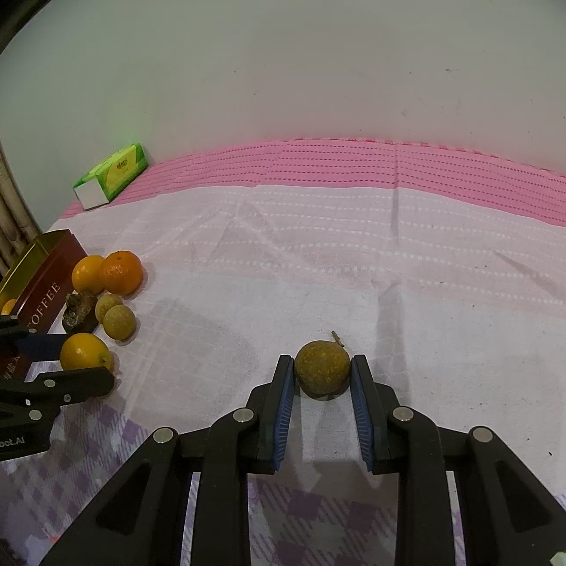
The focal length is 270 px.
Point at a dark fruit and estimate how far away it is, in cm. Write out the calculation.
Position in the image: (321, 364)
Edges: (322, 340), (322, 394)
Size in pixels = 394 - 340 = 54 px
Physical size ≈ 2.4 cm
Distance = focal length × physical size / size in pixels = 270 × 2.4 / 54 = 12.0 cm
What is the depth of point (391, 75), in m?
0.259
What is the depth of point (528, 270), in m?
0.163
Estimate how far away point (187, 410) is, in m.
0.120
